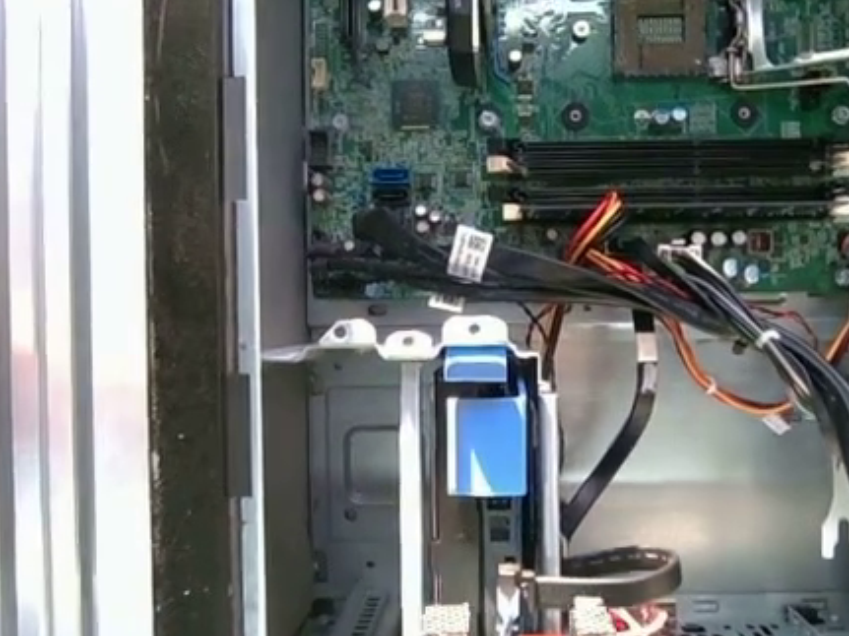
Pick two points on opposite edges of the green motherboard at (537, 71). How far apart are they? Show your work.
True size ≈ 22.6 cm
Edge pixels: (312, 71), (828, 71)
Size in pixels = 828 - 312 = 516 px
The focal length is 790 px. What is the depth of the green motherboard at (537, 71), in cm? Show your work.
Depth = focal length × true size / size in pixels = 790 × 22.6 / 516 = 34.6 cm
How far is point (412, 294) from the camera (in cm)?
35.7
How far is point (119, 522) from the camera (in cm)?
37.4
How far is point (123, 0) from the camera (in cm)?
37.1
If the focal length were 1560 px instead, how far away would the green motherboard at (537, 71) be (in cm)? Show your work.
Depth = focal length × true size / size in pixels = 1560 × 22.6 / 516 = 68.3 cm
